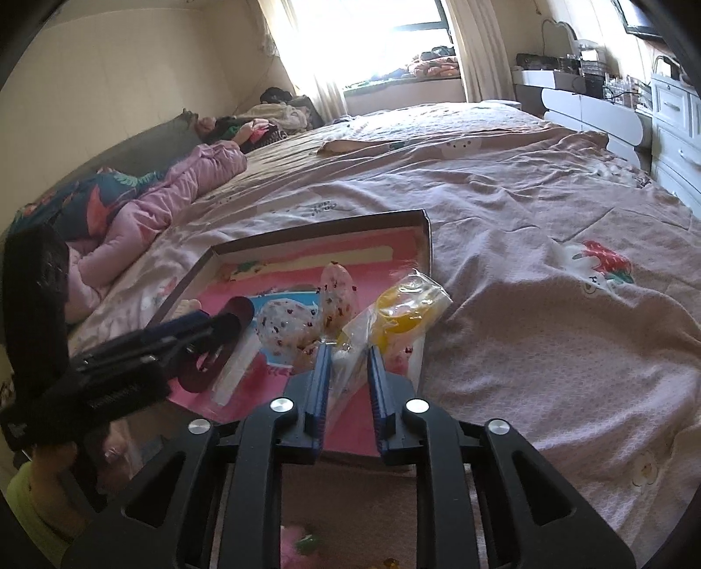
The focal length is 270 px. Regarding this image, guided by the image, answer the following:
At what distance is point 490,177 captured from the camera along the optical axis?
0.33 meters

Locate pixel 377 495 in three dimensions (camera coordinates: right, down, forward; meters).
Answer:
(0.016, 0.111, 0.112)

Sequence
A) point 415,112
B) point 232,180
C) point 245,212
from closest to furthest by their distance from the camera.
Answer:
point 245,212 → point 232,180 → point 415,112

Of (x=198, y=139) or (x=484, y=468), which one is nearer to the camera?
(x=484, y=468)

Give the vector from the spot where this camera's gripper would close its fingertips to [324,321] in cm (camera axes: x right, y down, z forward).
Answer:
(-1.7, -1.3, 6.3)

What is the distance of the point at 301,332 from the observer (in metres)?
0.19

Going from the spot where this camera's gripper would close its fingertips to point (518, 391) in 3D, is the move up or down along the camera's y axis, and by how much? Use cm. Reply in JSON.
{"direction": "down", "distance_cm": 2.6}

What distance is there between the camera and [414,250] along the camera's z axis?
262 millimetres

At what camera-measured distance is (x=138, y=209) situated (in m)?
0.68

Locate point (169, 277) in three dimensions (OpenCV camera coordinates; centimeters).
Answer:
(-32.3, -1.9, 41.2)

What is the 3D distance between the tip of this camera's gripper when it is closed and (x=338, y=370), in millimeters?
9

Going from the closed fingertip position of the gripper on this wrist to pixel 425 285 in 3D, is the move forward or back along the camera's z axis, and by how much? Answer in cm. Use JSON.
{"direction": "forward", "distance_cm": 3.1}

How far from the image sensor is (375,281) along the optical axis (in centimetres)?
24.8

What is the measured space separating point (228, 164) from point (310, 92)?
68.76 inches

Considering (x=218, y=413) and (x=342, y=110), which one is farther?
(x=342, y=110)

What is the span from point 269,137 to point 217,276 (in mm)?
1889

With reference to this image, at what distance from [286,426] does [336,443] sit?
7.9 centimetres

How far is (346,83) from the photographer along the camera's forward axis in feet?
7.42

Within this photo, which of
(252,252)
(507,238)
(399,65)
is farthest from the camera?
(399,65)

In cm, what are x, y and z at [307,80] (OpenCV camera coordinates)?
(-38.8, -201.7, 202.2)

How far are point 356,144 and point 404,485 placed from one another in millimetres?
774

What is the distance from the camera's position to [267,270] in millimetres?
321

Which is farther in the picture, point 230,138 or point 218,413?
point 230,138

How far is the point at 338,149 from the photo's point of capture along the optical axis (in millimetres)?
738

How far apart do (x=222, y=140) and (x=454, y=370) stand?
2.21m

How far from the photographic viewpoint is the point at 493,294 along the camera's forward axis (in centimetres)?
17.6

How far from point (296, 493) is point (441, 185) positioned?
0.39 meters
